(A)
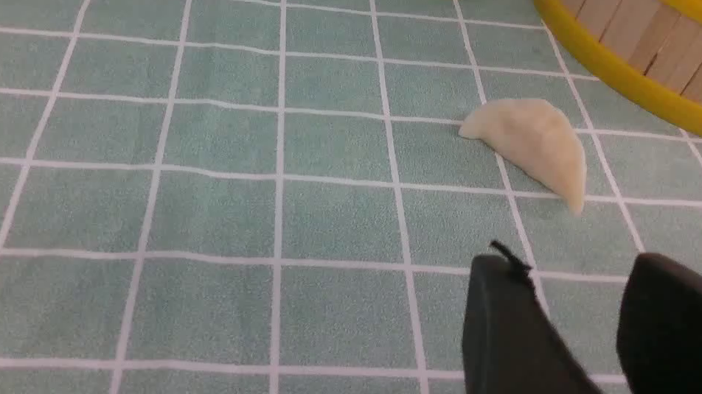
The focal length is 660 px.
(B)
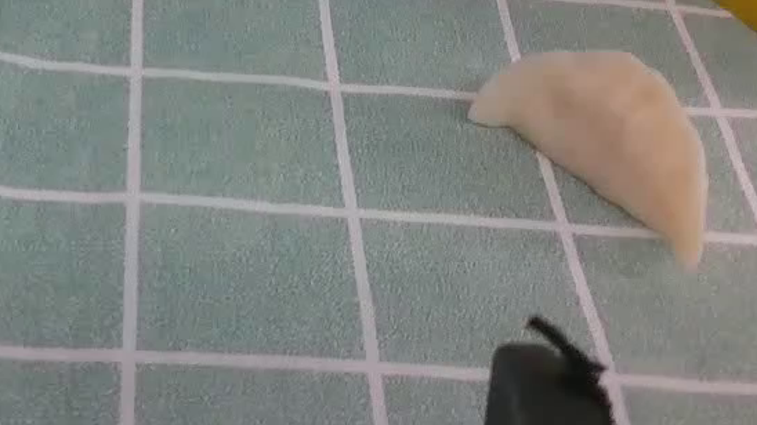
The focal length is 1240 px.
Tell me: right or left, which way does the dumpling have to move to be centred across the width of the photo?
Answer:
Left
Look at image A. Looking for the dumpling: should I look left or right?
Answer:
Right
